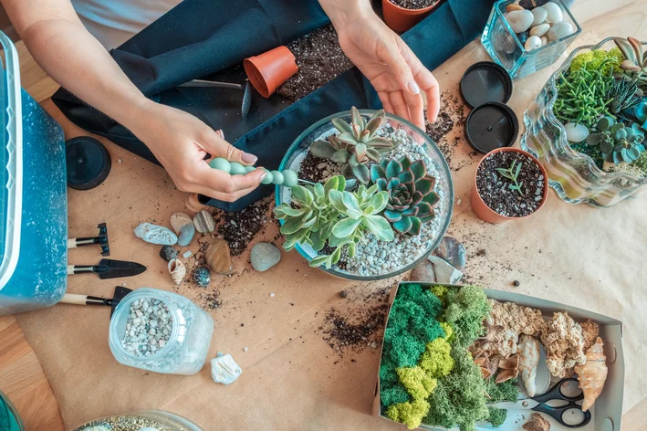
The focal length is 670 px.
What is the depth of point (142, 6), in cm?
85.6
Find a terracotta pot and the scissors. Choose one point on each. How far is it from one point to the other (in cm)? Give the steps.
Terracotta pot: at (486, 209), depth ≈ 79.2 cm
Scissors: at (556, 410), depth ≈ 76.0 cm
Offset across the image ≈ 23.8 cm
Depth offset = 79.2 - 76.0 = 3.2 cm
Total distance = √(offset across the image² + depth offset²) = √(23.8² + 3.2²) = 24.0 cm
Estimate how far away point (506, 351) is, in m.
0.748
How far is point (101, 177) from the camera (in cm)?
83.8
